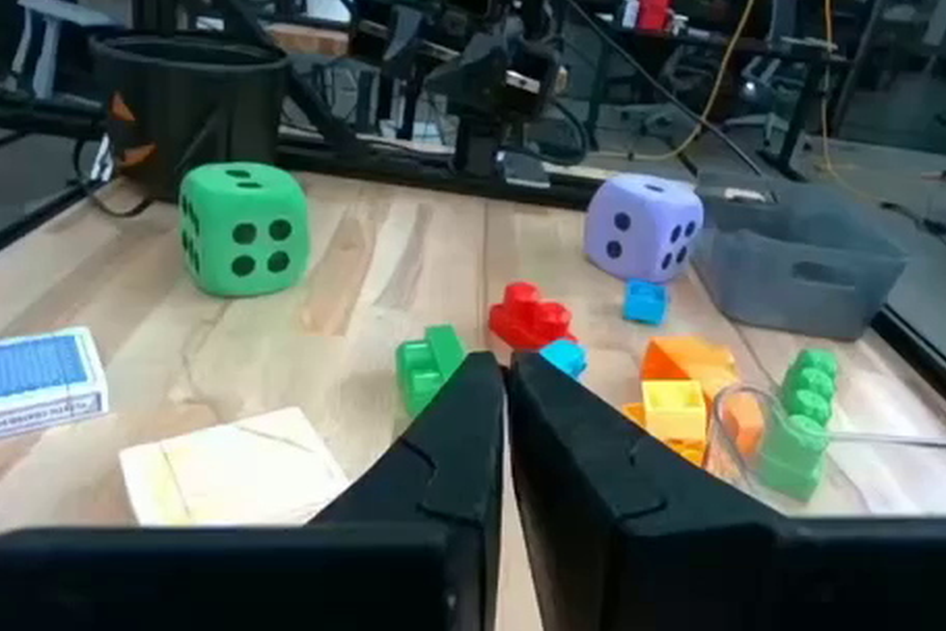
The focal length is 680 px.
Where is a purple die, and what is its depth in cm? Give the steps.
Position in the image: (644, 216)
Endpoints: (588, 217), (694, 238)
Size in the image = √((694 − 588)² + (238 − 217)²) = 108 px
True size ≈ 9.7 cm
Depth = focal length × true size ÷ size in the image = 680 × 9.7 ÷ 108 = 61.1 cm
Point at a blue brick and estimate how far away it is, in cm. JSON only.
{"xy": [648, 295], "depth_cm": 55.0}
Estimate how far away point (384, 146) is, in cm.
82.1
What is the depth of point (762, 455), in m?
0.39
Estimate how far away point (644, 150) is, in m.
3.82
